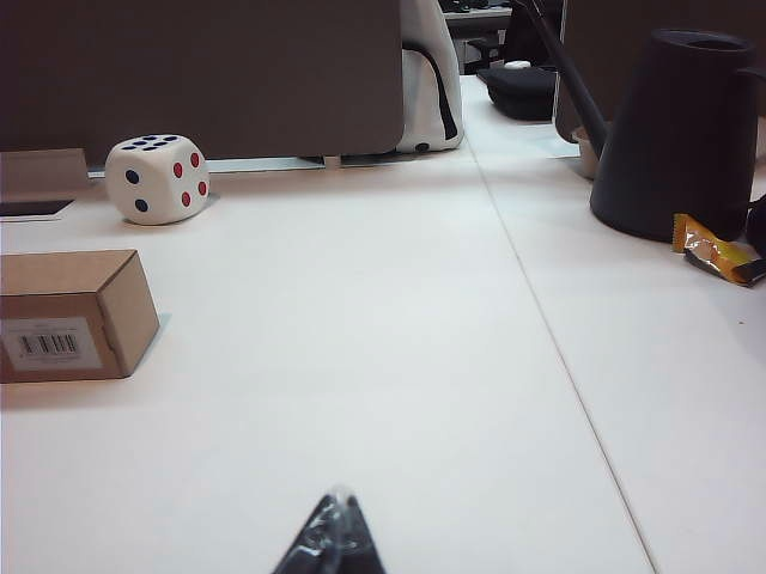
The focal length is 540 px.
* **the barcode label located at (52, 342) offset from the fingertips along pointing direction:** 22cm
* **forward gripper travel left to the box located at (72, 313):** 22cm
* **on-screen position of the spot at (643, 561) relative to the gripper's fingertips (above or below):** Below
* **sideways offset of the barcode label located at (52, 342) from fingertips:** Left by 22cm
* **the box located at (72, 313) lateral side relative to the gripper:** Left
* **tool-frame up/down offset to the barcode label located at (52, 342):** Down by 14cm
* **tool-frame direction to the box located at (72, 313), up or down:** Down
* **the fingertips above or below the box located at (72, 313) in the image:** Below
